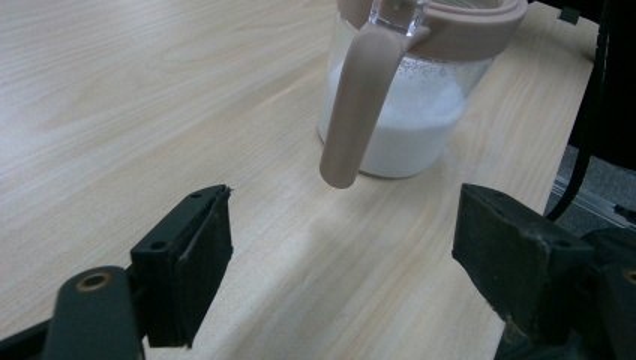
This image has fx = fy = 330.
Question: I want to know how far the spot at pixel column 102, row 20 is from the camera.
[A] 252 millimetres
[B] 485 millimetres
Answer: A

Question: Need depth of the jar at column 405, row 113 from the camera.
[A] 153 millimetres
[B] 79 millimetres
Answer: A

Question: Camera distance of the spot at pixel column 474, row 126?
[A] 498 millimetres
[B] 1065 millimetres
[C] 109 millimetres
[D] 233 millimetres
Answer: D

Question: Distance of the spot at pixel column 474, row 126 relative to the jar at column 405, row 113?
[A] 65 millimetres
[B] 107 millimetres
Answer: B

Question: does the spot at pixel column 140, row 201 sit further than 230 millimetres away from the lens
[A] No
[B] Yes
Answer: A

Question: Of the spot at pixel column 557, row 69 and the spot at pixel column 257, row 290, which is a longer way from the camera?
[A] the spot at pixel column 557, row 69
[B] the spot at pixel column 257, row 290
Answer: A

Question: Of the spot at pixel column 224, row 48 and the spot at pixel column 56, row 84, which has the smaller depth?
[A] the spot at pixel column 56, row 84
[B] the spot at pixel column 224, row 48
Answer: A

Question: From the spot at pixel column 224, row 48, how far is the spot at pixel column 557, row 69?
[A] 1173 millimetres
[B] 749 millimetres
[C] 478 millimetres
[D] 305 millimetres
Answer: D

